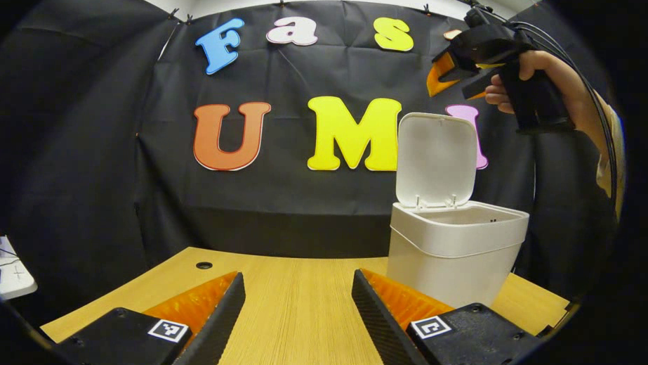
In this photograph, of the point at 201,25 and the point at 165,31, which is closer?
the point at 165,31

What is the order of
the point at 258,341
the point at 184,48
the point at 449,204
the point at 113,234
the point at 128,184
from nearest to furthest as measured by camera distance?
the point at 258,341, the point at 449,204, the point at 113,234, the point at 128,184, the point at 184,48

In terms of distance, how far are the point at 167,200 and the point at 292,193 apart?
48.3 centimetres

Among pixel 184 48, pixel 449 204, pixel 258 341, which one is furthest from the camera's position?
pixel 184 48

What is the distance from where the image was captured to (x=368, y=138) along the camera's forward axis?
0.758m

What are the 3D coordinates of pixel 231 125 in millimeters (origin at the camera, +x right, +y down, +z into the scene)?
(-328, -233, 731)

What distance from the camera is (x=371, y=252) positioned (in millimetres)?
751

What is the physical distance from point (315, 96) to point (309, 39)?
326mm

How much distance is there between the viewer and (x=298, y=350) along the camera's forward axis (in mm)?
283

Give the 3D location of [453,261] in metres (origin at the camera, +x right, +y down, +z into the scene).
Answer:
(0.164, 0.110, 0.230)

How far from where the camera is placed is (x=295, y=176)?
74.1 cm

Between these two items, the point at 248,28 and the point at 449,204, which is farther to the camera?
the point at 248,28

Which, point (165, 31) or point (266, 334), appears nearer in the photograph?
point (266, 334)

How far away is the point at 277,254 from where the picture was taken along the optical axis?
2.381 feet

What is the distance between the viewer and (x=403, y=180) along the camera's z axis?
15.01 inches

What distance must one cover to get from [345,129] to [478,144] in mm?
544

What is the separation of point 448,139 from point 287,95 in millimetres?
596

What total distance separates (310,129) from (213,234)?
1.786 ft

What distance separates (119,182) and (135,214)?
0.529 ft

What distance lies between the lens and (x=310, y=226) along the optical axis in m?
0.735

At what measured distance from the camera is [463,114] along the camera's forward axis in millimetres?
731

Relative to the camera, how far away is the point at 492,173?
713mm

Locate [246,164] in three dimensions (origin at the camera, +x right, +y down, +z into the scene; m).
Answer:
(-0.264, -0.071, 0.729)
